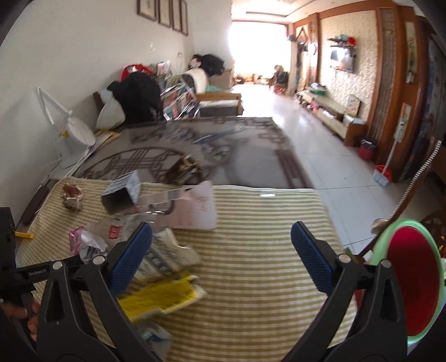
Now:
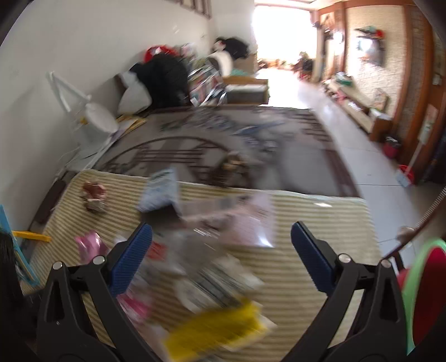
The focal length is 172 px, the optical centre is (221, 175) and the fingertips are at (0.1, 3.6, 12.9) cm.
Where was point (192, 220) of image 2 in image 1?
[145, 207]
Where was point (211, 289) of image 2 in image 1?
[155, 261]
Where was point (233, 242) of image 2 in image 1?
[177, 225]
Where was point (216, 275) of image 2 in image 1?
[157, 247]
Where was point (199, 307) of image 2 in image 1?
[144, 276]
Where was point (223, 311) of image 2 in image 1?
[164, 281]
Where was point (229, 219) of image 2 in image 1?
[173, 205]
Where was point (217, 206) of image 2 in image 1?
[166, 196]
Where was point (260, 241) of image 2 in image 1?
[201, 225]
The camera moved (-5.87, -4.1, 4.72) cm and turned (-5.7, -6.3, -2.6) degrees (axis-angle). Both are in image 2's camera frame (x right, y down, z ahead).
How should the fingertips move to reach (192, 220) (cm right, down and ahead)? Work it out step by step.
Same point in image 1: (145, 207)
Lens distortion: small
Without the rotation = (145, 207) rotated by (5.7, 6.3, 2.6) degrees = (167, 186)
Disparity in y = 186 - 220 = -34 px
Pixels from centre = 186 - 175 = 11 px
Depth = (focal length * move down - pixels from centre * move ahead) / disparity = (172 * (-4.1) - 11 * 4.72) / (-34) = (-705.2 - 51.92) / (-34) = -757.12 / (-34) = 22.3 cm
Right of the camera ≈ -3.9 cm
Down from the camera ≈ 6.2 cm
From the fingertips = (right, down, depth) - fingertips = (-3.9, 6.2, 22.3) - (0.1, 3.6, 12.9) = (-4.0, 2.6, 9.4) cm
Between the fingers? no
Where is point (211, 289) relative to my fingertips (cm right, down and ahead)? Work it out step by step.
Same point in image 1: (155, 261)
Lens distortion: too large to triangulate
Depth ≈ 15.6 cm
Right of the camera ≈ -1.1 cm
Down from the camera ≈ 12.5 cm
From the fingertips = (right, down, depth) - fingertips = (-1.1, 12.5, 15.6) - (0.1, 3.6, 12.9) = (-1.2, 8.9, 2.7) cm
Between the fingers? no
